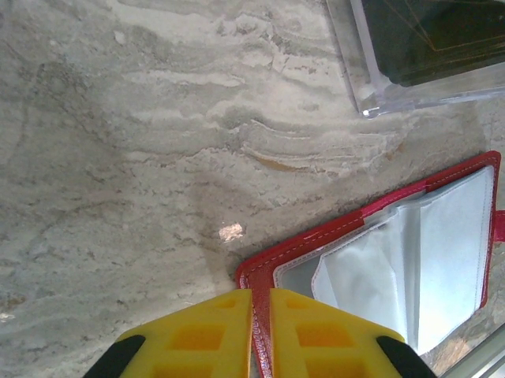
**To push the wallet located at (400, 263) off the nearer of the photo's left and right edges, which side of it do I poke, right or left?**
Left

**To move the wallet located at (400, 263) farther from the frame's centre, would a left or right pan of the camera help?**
Left

